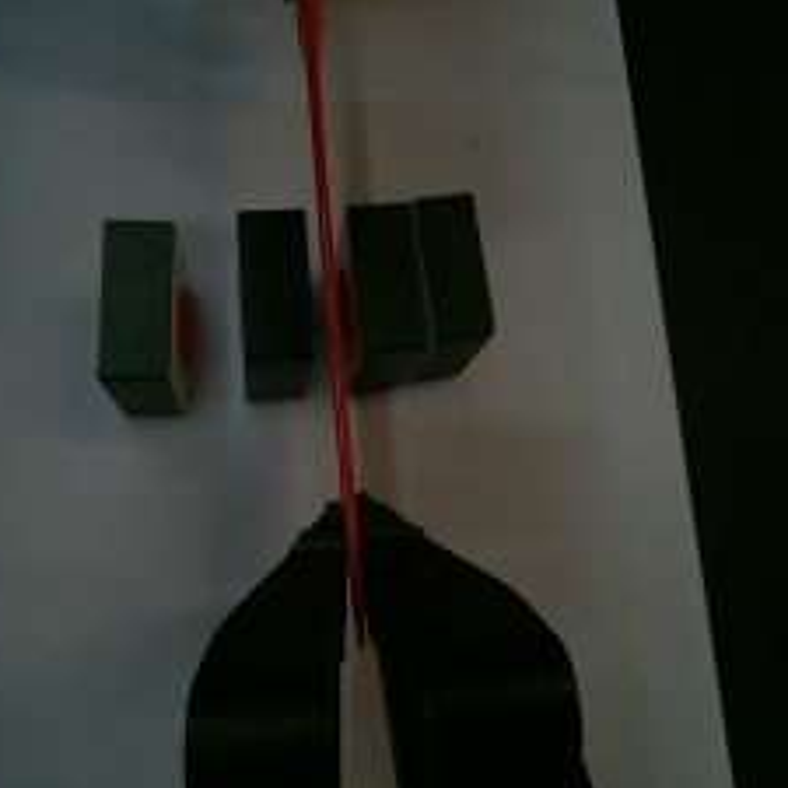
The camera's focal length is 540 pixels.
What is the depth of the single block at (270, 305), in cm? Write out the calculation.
Real size ≈ 1.7 cm
Edge pixels: (244, 307), (310, 303)
Size in pixels = √((310 − 244)² + (307 − 303)²) = 66 px
Depth = focal length × real size / size in pixels = 540 × 1.7 / 66 = 13.9 cm
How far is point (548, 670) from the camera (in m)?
0.073
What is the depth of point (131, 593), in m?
0.155
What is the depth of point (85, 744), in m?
0.148
